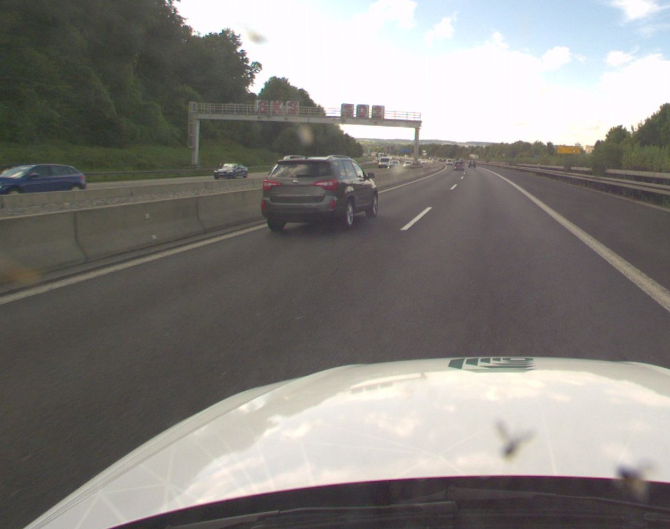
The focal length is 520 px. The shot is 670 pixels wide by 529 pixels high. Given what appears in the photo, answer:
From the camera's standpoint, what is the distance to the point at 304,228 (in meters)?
10.9

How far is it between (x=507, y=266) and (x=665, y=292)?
237 cm

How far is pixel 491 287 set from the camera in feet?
20.4

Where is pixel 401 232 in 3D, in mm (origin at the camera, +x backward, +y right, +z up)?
(-11646, 1496, 651)

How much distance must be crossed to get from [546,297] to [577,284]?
705 millimetres

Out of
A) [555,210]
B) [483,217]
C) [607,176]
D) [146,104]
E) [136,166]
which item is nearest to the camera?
[483,217]

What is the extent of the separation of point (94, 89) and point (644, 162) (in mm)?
65826

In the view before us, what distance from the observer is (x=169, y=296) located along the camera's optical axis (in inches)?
281

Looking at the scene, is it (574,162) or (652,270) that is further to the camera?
(574,162)

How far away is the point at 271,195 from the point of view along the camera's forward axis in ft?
33.6

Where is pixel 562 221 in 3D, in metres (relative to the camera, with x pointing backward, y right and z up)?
(-12.18, 5.63, 0.92)

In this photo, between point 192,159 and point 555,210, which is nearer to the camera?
point 555,210

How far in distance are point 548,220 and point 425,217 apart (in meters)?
3.48

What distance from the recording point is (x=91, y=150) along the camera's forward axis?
60.0 metres

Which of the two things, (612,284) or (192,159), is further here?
(192,159)

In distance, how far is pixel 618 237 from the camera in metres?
9.34

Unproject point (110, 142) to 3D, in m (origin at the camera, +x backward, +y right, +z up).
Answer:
(-69.55, -25.29, 14.66)

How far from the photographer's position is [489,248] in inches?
353

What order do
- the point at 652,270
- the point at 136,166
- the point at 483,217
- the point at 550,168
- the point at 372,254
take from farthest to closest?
1. the point at 136,166
2. the point at 550,168
3. the point at 483,217
4. the point at 372,254
5. the point at 652,270

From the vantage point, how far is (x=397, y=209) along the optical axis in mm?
17493

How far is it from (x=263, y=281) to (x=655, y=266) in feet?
17.9

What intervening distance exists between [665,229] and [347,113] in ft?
189

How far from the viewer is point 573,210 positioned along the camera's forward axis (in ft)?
48.5
